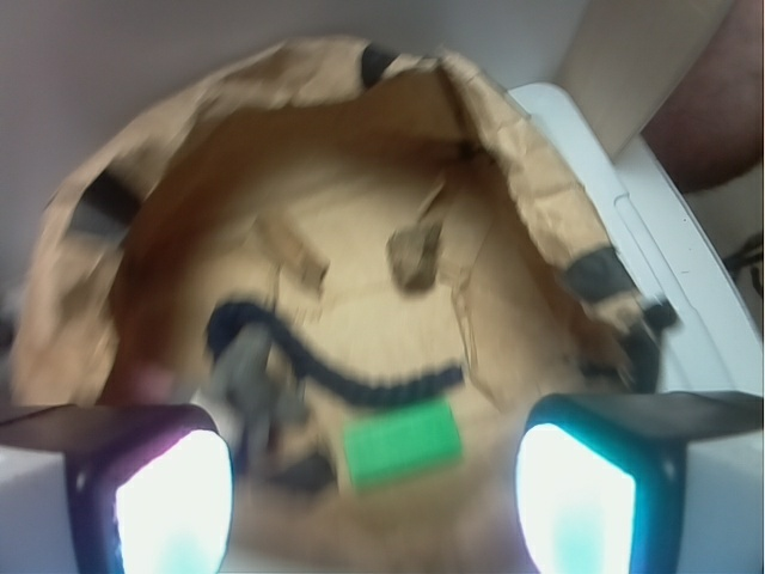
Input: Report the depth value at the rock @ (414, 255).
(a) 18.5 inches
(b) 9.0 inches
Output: b
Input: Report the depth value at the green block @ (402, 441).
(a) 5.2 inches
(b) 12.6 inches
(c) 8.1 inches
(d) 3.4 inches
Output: c
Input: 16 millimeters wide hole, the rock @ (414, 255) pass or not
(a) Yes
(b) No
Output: b
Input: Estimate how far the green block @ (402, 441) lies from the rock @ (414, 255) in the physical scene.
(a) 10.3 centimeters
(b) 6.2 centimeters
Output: a
